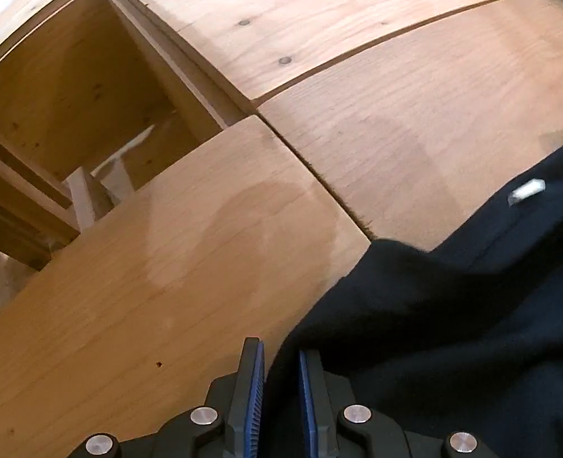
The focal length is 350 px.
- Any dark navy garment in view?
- yep
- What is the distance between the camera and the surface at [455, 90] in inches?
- 7.6 inches
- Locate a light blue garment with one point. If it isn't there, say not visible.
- not visible
